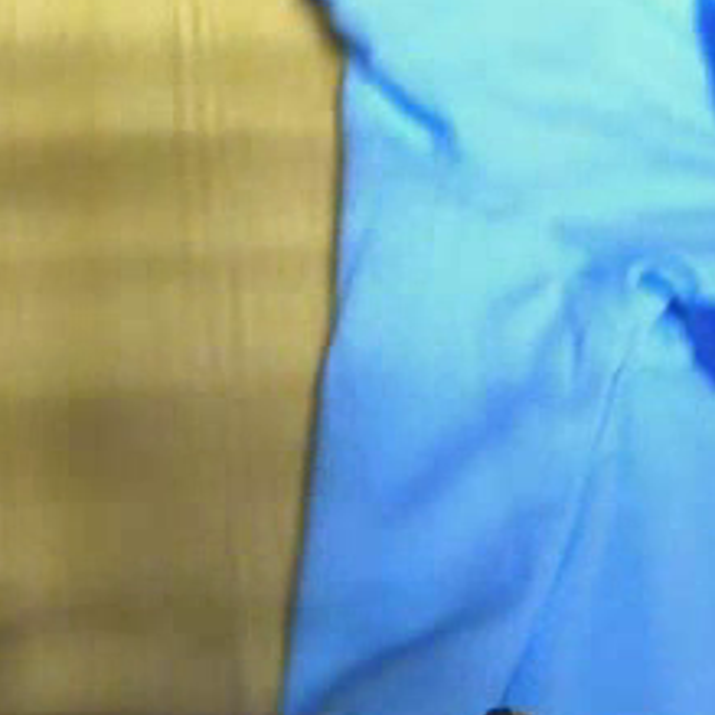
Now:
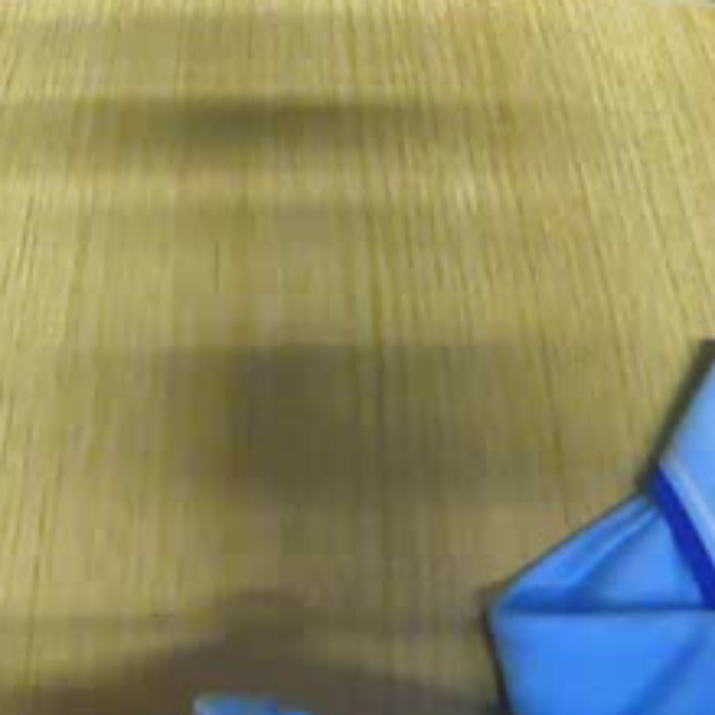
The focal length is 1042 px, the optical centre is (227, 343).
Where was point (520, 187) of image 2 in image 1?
out of view
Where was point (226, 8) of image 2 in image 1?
out of view
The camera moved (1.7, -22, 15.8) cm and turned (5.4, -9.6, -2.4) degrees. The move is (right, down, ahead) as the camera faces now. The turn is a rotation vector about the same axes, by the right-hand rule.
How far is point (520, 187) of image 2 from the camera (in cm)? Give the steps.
Match in image 1: out of view, so can't triangulate
Depth ≈ 26.5 cm
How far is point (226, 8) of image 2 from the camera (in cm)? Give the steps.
Match in image 1: out of view, so can't triangulate
Depth ≈ 30.0 cm
